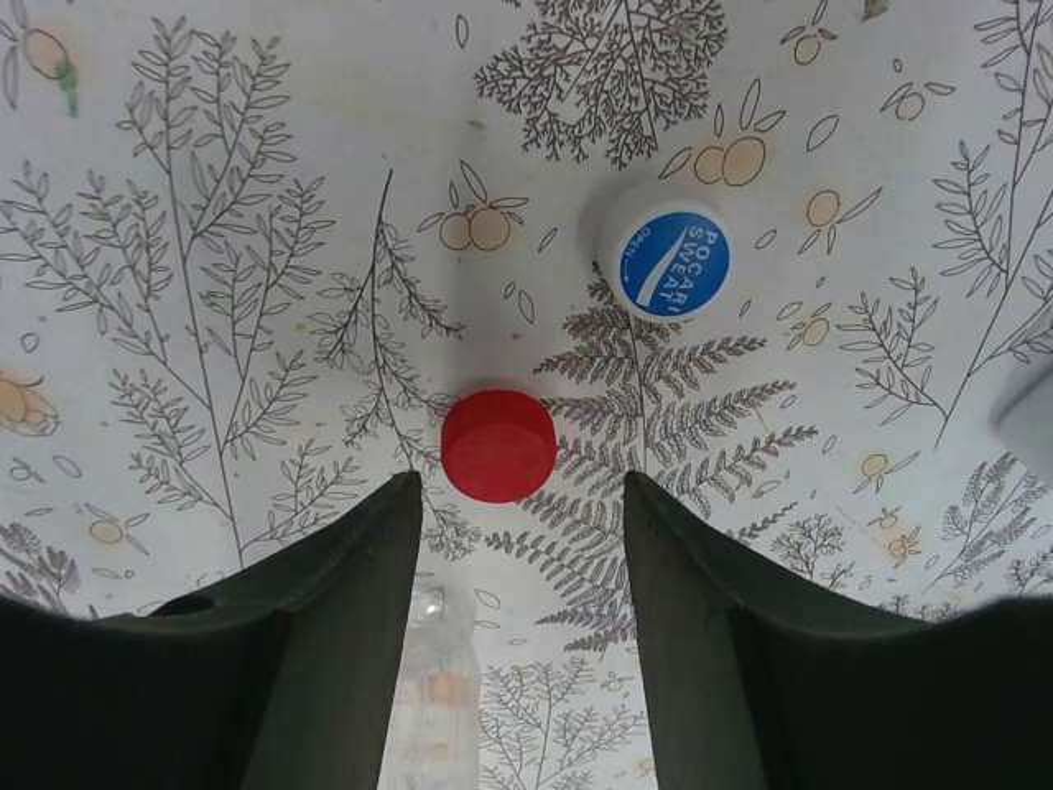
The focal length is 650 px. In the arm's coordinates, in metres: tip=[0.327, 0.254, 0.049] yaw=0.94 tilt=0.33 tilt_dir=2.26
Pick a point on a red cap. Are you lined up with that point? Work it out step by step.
Red cap: at (499, 435)
Spot straight below the gripper: (515, 435)
Offset right in the picture ≈ -0.004 m
Offset up in the picture ≈ 0.001 m
Picture right, in the arm's axes = (cos(yaw), sin(yaw)) = (cos(0.94), sin(0.94)) = (0.590, 0.808)
Picture up, in the arm's axes = (-sin(yaw), cos(yaw)) = (-0.808, 0.590)
Move = offset right × picture right + offset up × picture up = -0.004 × (0.590, 0.808) + 0.001 × (-0.808, 0.590) = (-0.003, -0.003) m
Target = tip + move = (0.327, 0.254) + (-0.003, -0.003) = (0.324, 0.251) m
Distance to move = √((-0.003)² + (-0.003)²) = 0.004 m
Lined up (within 0.02 m)? 0.004 < 0.02, so yes
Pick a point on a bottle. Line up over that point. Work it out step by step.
Bottle: at (663, 246)
Spot straight below the gripper: (515, 435)
Offset right in the picture ≈ 0.033 m
Offset up in the picture ≈ 0.050 m
Picture right, in the arm's axes = (cos(yaw), sin(yaw)) = (cos(0.94), sin(0.94)) = (0.590, 0.808)
Picture up, in the arm's axes = (-sin(yaw), cos(yaw)) = (-0.808, 0.590)
Move = offset right × picture right + offset up × picture up = 0.033 × (0.590, 0.808) + 0.050 × (-0.808, 0.590) = (-0.021, 0.056) m
Target = tip + move = (0.327, 0.254) + (-0.021, 0.056) = (0.306, 0.310) m
Distance to move = √((-0.021)² + 0.056²) = 0.060 m
Lined up to begin with (within 0.02 m)? 0.060 ≥ 0.02, so no
